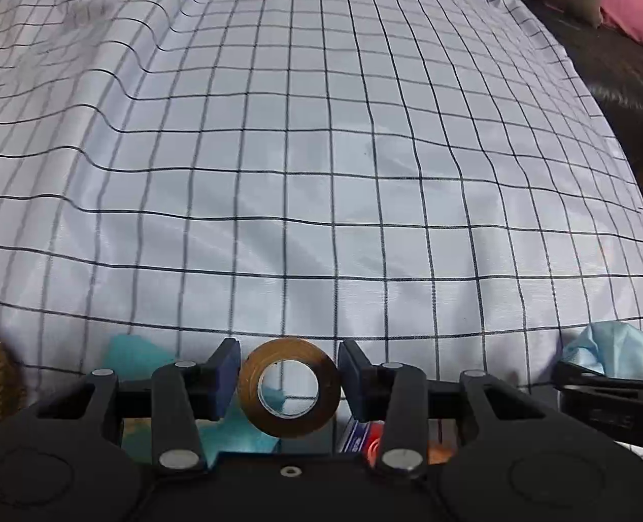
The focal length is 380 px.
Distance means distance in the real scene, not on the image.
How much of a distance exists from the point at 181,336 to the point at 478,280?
8.05 inches

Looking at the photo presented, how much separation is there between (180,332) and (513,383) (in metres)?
0.224

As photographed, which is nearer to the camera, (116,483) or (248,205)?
(116,483)

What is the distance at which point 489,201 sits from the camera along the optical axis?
0.274 m

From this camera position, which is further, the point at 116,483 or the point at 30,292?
the point at 30,292

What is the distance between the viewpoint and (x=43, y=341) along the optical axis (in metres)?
0.200

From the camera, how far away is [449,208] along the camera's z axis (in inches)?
10.67

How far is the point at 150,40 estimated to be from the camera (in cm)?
29.4

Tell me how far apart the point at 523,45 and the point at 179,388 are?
1.956ft

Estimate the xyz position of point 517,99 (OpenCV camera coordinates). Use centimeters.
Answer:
(21.1, -16.9, 33.9)

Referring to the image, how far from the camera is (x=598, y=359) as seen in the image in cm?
21.3

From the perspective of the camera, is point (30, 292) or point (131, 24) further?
point (131, 24)

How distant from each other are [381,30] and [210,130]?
232 mm

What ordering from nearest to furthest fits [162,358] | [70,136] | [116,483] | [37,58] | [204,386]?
[116,483], [204,386], [162,358], [70,136], [37,58]

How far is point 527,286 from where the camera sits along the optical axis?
0.249 metres

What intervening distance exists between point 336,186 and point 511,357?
17.3 cm

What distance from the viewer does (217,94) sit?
0.293 m

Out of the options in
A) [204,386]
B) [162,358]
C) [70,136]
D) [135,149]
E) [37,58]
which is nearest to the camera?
[204,386]

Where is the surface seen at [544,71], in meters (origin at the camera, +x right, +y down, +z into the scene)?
(0.307, -0.253, 0.401)

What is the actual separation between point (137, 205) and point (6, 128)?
0.167 m

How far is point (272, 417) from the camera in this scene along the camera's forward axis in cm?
12.2

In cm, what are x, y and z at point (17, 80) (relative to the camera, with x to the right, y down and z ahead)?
(-31.2, -19.1, 26.5)

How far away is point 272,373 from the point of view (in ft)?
0.749
